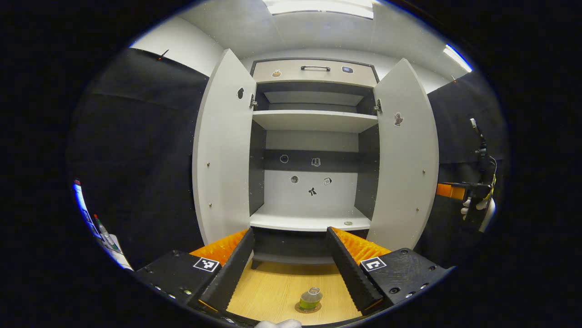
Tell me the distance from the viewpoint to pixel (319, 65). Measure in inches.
16.5 inches

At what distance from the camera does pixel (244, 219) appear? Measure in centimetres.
44.4 centimetres

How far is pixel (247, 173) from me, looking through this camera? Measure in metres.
0.463 metres

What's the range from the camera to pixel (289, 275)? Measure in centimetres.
51.3 centimetres

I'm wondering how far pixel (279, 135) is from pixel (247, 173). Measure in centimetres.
32.3 centimetres

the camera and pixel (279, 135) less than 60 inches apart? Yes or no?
Yes

